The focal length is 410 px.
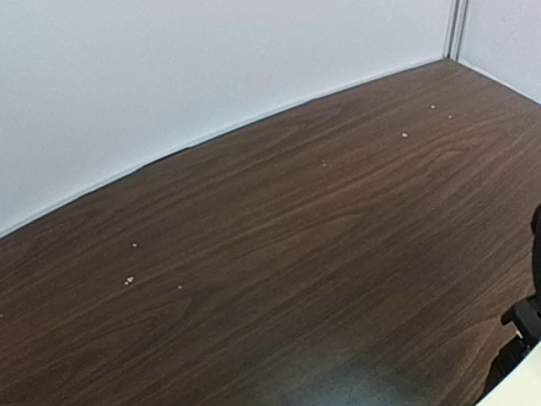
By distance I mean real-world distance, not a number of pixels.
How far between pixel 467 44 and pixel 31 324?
91.8 cm

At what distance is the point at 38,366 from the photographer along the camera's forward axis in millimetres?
329

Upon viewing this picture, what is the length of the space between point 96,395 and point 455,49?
902 millimetres

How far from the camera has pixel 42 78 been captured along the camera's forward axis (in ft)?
1.411

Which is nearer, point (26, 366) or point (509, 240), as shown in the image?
point (26, 366)

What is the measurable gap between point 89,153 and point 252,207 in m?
0.235

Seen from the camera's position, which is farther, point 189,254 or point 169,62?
point 169,62

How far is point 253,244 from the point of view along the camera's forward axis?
428mm

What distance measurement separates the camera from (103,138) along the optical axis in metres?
0.514

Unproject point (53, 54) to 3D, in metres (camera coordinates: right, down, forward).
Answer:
(-0.257, -0.176, 0.424)

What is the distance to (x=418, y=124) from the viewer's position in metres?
0.590

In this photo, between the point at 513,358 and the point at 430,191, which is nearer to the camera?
the point at 513,358

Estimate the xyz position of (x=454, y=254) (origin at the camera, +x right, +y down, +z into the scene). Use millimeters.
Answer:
(191, 52, 400)

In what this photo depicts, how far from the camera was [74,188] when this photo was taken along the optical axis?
520 mm

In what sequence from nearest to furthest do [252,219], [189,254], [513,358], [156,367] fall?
1. [513,358]
2. [156,367]
3. [189,254]
4. [252,219]

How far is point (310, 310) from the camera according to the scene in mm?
363

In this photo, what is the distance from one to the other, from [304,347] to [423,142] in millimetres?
355

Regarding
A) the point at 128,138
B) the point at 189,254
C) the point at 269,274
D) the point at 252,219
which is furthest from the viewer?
the point at 128,138

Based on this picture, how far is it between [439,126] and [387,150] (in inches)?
4.58

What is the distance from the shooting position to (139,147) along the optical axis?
55.1 centimetres

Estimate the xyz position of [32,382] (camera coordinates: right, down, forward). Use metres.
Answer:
(-0.224, 0.159, 0.316)

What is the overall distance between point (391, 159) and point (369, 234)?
0.142 metres

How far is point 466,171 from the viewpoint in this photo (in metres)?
0.500
